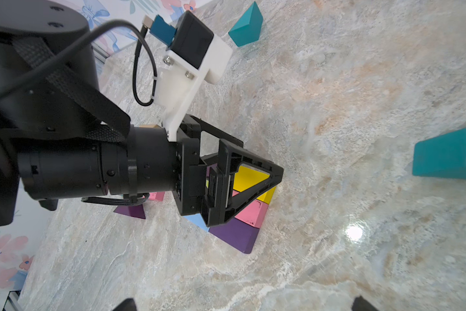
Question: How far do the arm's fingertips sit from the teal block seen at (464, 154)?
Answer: 18.9 centimetres.

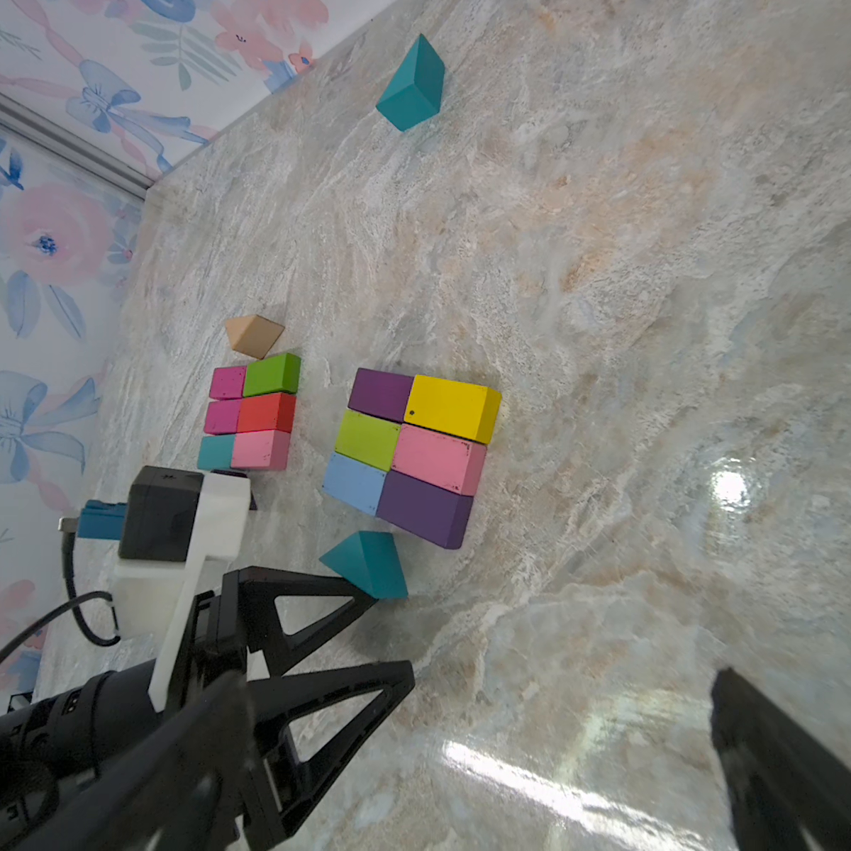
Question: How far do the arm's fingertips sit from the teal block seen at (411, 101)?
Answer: 39.4 centimetres.

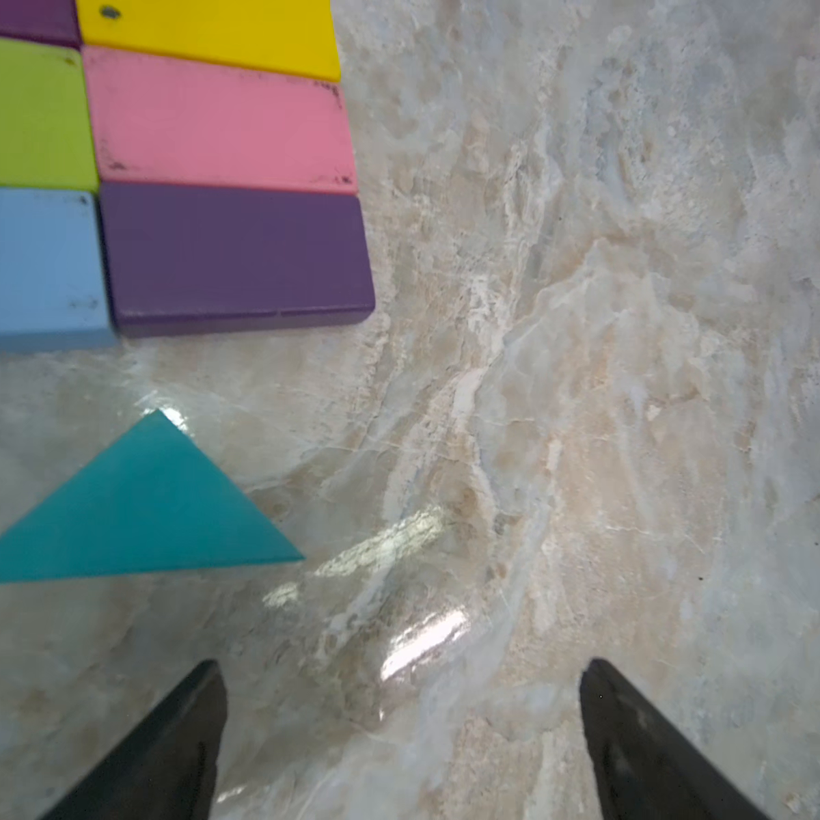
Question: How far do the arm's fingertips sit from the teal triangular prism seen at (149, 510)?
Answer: 6.9 centimetres.

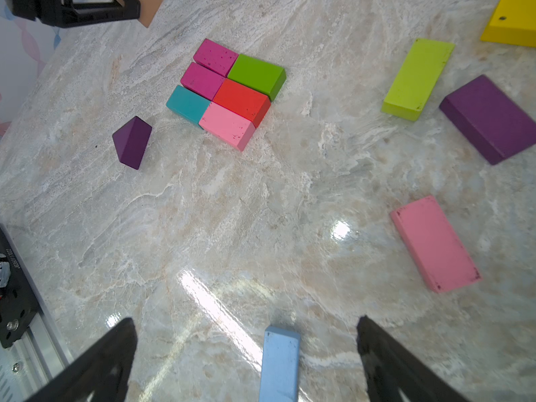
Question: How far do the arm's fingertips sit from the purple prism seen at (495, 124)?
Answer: 21.7 centimetres.

